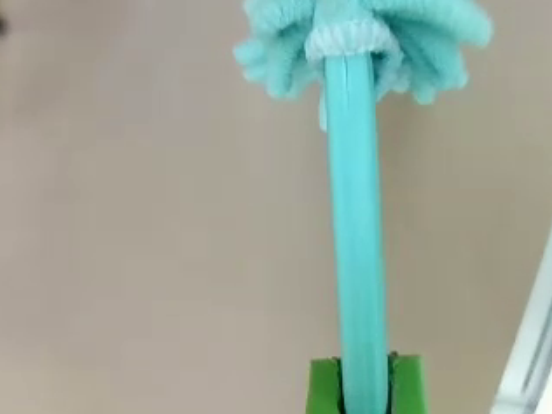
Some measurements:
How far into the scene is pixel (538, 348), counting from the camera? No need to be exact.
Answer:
57 cm
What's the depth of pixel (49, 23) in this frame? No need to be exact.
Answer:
41 cm
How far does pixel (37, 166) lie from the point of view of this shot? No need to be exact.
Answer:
44 cm
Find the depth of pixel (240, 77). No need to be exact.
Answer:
40 cm
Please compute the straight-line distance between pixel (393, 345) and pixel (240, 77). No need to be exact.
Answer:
21 cm
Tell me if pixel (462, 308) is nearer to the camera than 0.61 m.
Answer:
yes
